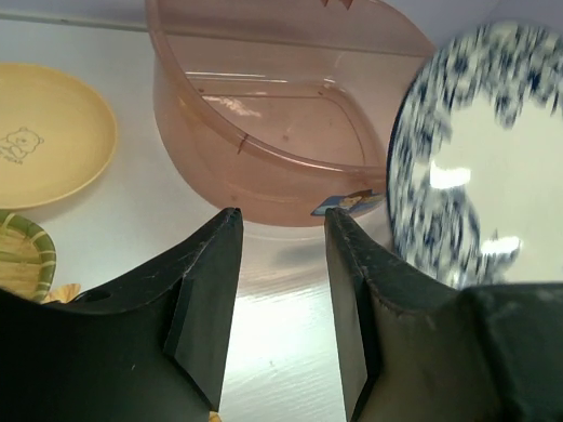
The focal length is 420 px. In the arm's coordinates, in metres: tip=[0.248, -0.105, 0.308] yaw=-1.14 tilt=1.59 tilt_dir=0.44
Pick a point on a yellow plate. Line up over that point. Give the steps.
Yellow plate: at (34, 132)
Going straight down, the gripper lands at: (164, 398)
Offset right in the picture ≈ -0.193 m
Offset up in the picture ≈ 0.248 m
Picture right, in the arm's axes = (cos(yaw), sin(yaw)) = (cos(-1.14), sin(-1.14)) = (0.418, -0.909)
Picture up, in the arm's axes = (-sin(yaw), cos(yaw)) = (0.909, 0.418)
Move = offset right × picture right + offset up × picture up = -0.193 × (0.418, -0.909) + 0.248 × (0.909, 0.418) = (0.145, 0.279) m
Target = tip + move = (0.248, -0.105) + (0.145, 0.279) = (0.393, 0.174) m
Distance to move = √(0.145² + 0.279²) = 0.314 m
Already lined up (within 0.02 m)? 0.314 ≥ 0.02, so no
